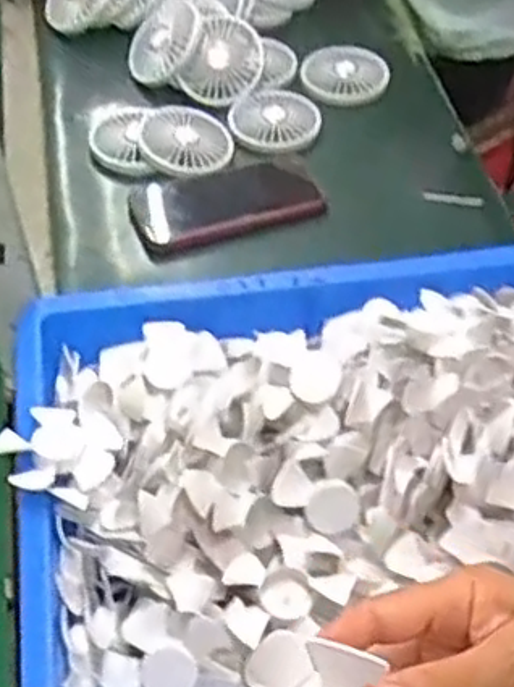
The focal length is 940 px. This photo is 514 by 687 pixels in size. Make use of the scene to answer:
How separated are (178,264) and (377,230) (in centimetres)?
17.8

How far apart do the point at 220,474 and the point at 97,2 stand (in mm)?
650

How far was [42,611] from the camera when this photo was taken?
0.498 meters

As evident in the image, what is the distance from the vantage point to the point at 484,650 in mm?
314

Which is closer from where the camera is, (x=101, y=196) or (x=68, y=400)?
(x=68, y=400)

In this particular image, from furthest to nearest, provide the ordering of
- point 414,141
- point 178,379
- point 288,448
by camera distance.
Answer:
point 414,141 → point 178,379 → point 288,448

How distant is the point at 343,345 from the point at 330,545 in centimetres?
12.8

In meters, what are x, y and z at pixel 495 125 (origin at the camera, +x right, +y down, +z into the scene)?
(0.332, -0.297, 1.362)

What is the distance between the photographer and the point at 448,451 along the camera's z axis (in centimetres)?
51.6

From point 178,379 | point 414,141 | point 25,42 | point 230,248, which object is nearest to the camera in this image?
point 178,379

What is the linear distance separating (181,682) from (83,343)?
26.0cm

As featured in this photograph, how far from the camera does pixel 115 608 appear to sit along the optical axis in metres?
0.520

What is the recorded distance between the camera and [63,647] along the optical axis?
49.8 centimetres

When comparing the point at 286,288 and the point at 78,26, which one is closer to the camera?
the point at 286,288

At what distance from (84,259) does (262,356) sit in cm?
27.0

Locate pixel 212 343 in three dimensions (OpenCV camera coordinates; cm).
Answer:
(-2.9, 0.1, 63.3)

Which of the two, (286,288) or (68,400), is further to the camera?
(286,288)

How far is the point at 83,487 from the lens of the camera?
54.7 centimetres

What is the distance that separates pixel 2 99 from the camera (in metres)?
0.953

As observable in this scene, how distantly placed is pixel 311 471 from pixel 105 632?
14.8cm

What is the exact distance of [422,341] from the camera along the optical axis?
565mm

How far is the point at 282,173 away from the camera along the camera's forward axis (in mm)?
868

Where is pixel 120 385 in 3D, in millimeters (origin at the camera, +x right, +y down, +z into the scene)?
(-86, 28, 601)
